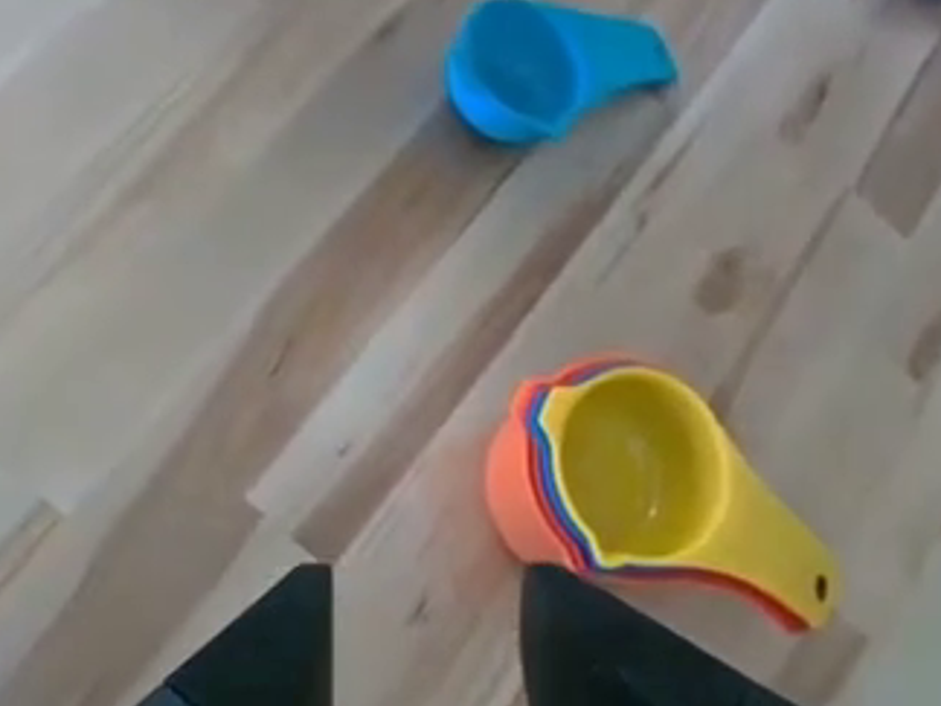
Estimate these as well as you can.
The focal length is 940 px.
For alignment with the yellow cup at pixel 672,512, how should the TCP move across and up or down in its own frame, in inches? right: 4.3, down: 3.5
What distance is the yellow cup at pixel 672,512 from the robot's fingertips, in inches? 10.6
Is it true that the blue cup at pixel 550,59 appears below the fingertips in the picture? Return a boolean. false
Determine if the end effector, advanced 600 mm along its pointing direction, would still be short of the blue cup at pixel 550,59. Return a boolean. false
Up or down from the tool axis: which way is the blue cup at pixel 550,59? up
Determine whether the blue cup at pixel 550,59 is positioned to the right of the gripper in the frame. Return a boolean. true
